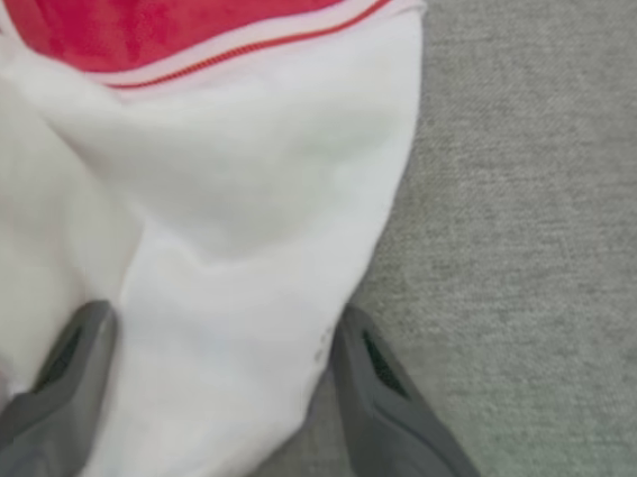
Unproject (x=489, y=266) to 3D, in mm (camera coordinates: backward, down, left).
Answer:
(-104, 5, -30)

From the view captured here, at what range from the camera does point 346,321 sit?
9.4cm

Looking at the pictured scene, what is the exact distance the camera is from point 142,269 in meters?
0.096

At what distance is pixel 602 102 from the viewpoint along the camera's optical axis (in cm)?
12.2

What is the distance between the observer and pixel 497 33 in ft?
0.434

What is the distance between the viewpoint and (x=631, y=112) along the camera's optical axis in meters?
0.121

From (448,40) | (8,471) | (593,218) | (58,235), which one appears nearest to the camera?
(8,471)

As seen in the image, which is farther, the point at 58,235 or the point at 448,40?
the point at 448,40

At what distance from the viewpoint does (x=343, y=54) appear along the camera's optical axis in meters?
0.104

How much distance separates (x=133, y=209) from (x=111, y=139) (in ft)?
0.044

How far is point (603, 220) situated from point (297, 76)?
0.200 ft

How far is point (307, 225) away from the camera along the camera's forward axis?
0.099 m

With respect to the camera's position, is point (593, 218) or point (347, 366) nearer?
point (347, 366)

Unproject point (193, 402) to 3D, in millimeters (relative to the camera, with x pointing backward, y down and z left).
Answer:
(-89, 27, 20)

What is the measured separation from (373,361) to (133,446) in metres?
0.041

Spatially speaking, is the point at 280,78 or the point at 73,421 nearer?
the point at 73,421

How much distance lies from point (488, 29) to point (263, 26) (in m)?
0.053

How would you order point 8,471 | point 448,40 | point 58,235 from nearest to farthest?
point 8,471 → point 58,235 → point 448,40

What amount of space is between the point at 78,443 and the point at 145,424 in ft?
0.039

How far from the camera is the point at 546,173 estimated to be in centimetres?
11.4

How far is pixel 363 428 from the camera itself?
0.083 meters

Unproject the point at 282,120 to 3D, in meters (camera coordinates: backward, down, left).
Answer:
(-0.095, -0.020, 0.006)

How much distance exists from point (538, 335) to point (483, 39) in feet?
0.226
